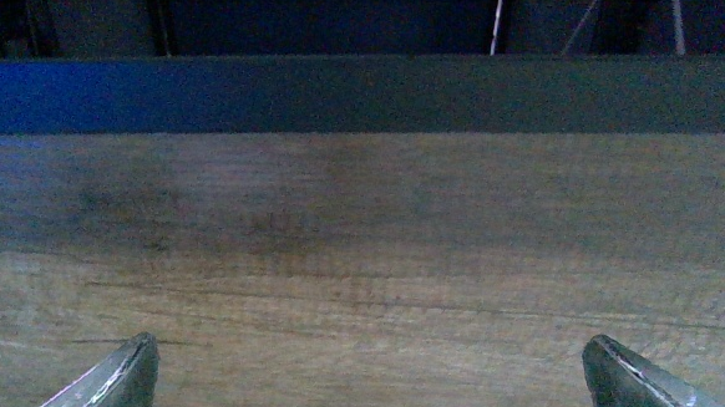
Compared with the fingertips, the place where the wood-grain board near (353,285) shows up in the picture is higher.
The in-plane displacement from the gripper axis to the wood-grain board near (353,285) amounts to 3 millimeters right and 55 millimeters down.
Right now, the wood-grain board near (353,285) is 115 millimeters from the gripper tips.
